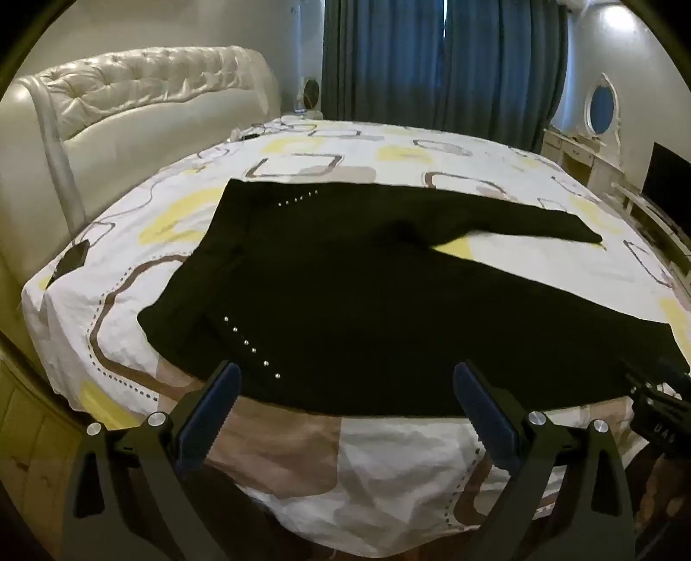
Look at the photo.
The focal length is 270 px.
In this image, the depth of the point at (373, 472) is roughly 6 in.
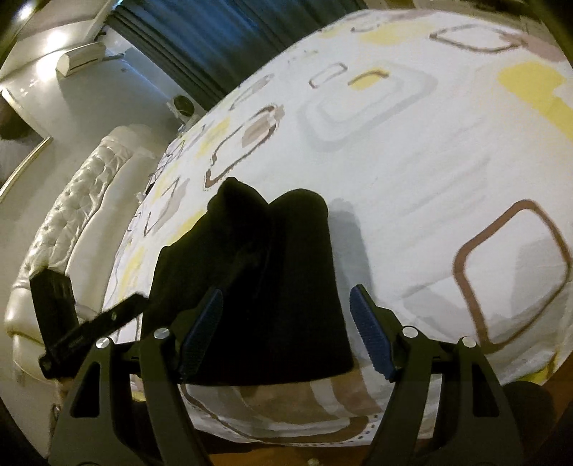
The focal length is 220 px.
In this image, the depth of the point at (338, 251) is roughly 8 in.
